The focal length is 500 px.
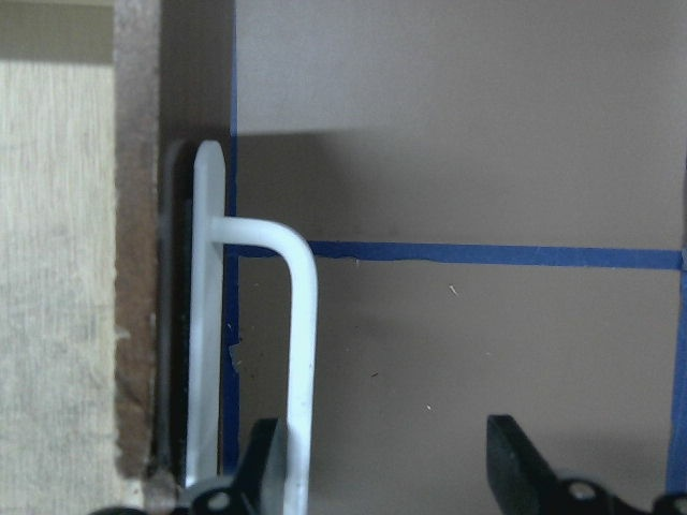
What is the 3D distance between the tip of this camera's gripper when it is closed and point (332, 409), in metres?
0.121

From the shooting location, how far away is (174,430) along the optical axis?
5.15 inches

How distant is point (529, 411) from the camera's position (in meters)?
0.264

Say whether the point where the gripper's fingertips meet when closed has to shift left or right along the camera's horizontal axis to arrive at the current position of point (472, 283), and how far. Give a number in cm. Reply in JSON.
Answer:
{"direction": "right", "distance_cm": 5.5}

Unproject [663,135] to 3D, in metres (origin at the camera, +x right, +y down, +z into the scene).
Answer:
(0.157, -0.061, 0.244)

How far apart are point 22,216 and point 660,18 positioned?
0.295 m

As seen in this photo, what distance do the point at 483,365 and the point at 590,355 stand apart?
0.054 m

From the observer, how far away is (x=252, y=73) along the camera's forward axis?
26.8cm

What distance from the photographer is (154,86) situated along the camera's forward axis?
0.111 meters

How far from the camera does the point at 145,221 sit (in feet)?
0.372

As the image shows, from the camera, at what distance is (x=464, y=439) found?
10.60 inches

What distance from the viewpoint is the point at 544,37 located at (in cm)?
24.8

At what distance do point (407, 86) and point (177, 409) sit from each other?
196 millimetres

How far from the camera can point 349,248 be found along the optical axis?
0.269 metres

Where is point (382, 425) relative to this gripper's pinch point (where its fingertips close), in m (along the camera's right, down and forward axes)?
(0.009, 0.034, 0.114)

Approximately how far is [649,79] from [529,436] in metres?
0.191

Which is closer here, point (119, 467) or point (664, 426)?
point (119, 467)

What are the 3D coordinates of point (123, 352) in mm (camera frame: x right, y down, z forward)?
(-52, 22, 116)

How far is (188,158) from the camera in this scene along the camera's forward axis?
5.23 inches

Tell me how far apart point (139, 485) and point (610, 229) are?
236 millimetres

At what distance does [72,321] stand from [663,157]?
0.276 metres

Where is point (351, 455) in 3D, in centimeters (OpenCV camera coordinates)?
(0.4, 11.0, 27.8)

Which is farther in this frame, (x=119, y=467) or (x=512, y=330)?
(x=512, y=330)

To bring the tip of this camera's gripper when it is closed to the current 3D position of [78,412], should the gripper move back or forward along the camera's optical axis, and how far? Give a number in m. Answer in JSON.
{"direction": "forward", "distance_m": 0.027}

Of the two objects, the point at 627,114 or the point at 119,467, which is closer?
the point at 119,467
